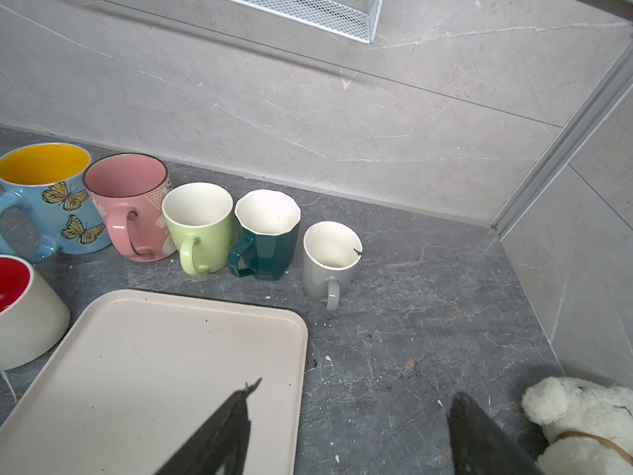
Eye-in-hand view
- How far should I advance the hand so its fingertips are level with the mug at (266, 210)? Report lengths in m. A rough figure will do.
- 0.30 m.
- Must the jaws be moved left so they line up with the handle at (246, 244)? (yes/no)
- Yes.
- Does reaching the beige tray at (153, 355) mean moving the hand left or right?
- Left.
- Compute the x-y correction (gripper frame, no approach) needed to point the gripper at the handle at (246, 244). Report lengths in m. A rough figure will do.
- 0.14 m to the left, 0.07 m down.
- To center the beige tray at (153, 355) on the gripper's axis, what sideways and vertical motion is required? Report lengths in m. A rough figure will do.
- 0.24 m to the left, 0.17 m down.
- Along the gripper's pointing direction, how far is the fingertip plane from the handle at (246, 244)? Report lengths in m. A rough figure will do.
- 0.25 m.
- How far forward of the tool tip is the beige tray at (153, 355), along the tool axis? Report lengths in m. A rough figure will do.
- 0.17 m.
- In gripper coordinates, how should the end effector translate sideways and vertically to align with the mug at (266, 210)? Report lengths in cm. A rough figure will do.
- 13 cm to the left, 4 cm down.
